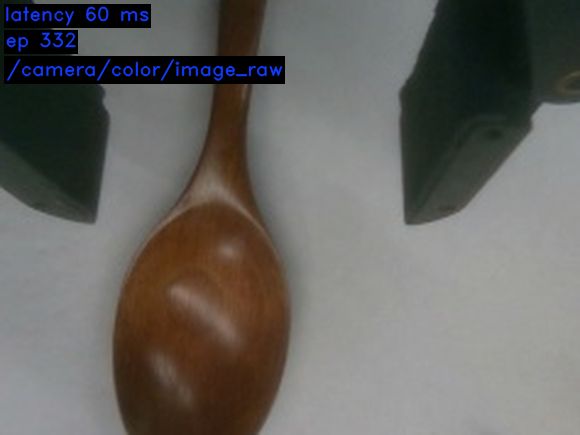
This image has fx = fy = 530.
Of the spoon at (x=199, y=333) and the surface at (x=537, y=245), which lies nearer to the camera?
The spoon at (x=199, y=333)
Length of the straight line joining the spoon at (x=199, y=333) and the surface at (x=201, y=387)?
1.2 cm
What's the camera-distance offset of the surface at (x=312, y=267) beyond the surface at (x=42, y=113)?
6.0 cm
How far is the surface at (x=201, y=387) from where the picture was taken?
12.3 cm
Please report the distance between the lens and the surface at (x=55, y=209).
9.3 cm
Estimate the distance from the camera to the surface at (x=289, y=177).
13.8 cm
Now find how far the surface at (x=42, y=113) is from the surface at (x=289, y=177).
6.8 cm
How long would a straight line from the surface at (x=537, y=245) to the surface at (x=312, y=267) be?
6.3 cm
